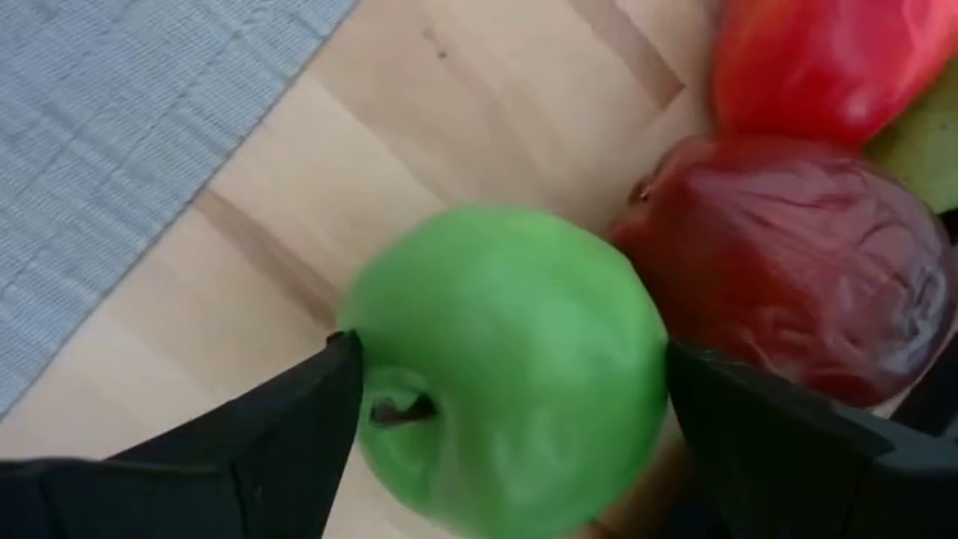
Operator: The red fruit at (827, 62): which way does the green fruit at (500, 313) have to move to get there, right or left?
Robot: Right.
Operator: Which is it for the green fruit at (500, 313) to reach the red fruit at (827, 62): farther from the camera, or closer to it?
Robot: Farther.
Operator: Vertical direction only, in the image: which way is the red fruit at (827, 62) from the green fruit at (500, 313), up or down?
Robot: Up.
